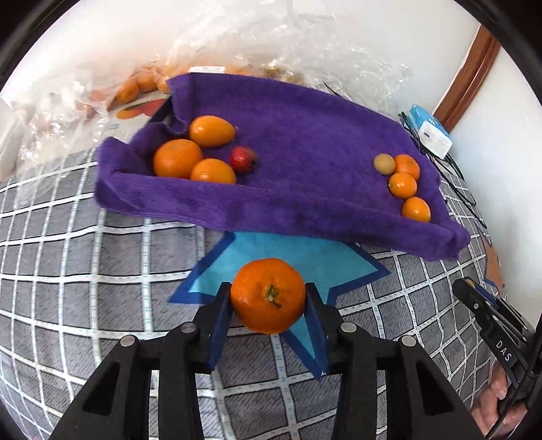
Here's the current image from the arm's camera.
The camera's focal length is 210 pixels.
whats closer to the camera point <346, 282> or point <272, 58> point <346, 282>
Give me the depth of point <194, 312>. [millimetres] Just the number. 118
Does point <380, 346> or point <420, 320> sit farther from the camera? point <420, 320>
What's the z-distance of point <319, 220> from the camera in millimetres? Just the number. 142
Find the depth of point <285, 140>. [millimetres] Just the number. 206
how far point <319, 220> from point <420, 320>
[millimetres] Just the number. 139
